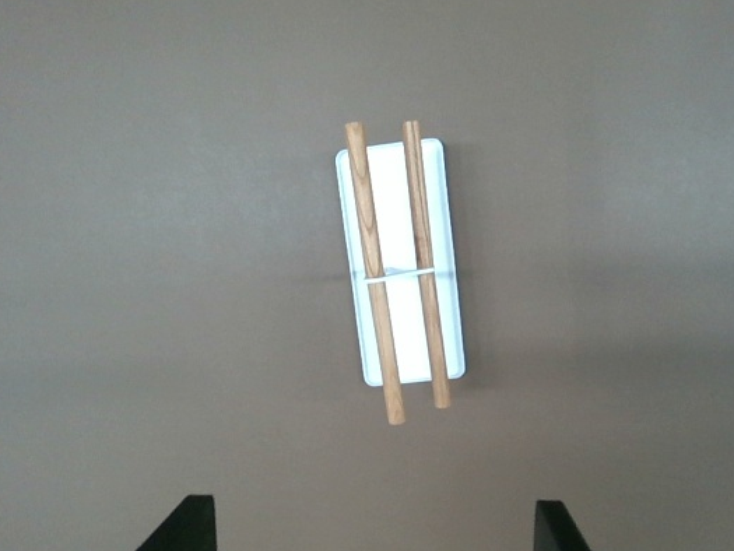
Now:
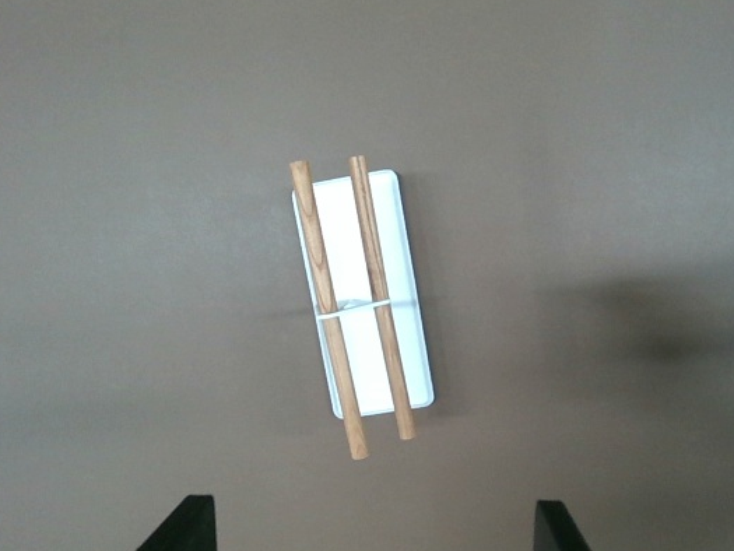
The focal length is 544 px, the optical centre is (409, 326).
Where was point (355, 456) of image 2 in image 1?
[392, 421]
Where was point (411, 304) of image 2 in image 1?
[449, 275]
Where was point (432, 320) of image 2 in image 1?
[468, 293]
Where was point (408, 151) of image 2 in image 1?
[455, 121]
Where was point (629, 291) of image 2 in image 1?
[666, 275]
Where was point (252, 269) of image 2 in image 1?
[290, 231]
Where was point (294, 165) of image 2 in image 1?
[349, 126]
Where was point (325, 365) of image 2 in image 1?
[357, 332]
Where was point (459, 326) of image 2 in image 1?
[494, 300]
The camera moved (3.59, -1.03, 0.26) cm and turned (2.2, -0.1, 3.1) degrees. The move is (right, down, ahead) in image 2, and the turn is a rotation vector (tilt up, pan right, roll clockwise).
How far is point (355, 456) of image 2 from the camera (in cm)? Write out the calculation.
In image 1: (392, 421)
Lens distortion: small
Without the rotation = (392, 421) rotated by (-2.2, 0.1, -3.1) degrees = (399, 443)
Parallax in x = 399 - 355 = 44 px
Pixels from centre = 399 - 409 = -10 px
Depth = (focal length × move right - pixels from centre × move ahead) / parallax = (544 × 3.59 - (-10) × 0.26) / 44 = (1952.96 - (-2.6)) / 44 = 1955.56 / 44 = 44.4 cm
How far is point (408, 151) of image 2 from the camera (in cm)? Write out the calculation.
In image 1: (455, 121)
Lens distortion: small
Without the rotation = (455, 121) rotated by (-2.2, 0.1, -3.1) degrees = (445, 142)
Parallax in x = 445 - 408 = 37 px
Pixels from centre = 445 - 409 = 36 px
Depth = (focal length × move right - pixels from centre × move ahead) / parallax = (544 × 3.59 - 36 × 0.26) / 37 = (1952.96 - 9.36) / 37 = 1943.6 / 37 = 52.5 cm
